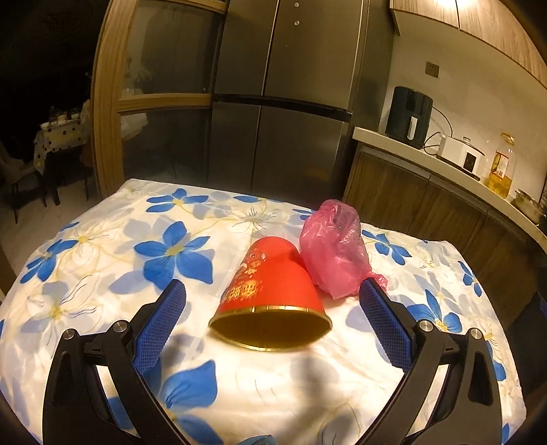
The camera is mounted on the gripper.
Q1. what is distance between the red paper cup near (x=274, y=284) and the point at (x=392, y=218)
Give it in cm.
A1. ~78.0 cm

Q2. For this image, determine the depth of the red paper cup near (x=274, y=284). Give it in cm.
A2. ~13.9 cm

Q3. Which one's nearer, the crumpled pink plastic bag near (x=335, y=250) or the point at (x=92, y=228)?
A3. the crumpled pink plastic bag near (x=335, y=250)

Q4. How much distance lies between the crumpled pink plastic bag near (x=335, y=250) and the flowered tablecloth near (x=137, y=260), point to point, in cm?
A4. ~19.9 cm

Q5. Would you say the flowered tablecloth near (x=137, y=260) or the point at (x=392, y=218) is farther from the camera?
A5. the point at (x=392, y=218)

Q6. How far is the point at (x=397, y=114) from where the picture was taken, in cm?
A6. ~80.9 cm

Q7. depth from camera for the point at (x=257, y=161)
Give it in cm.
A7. ~89.2 cm

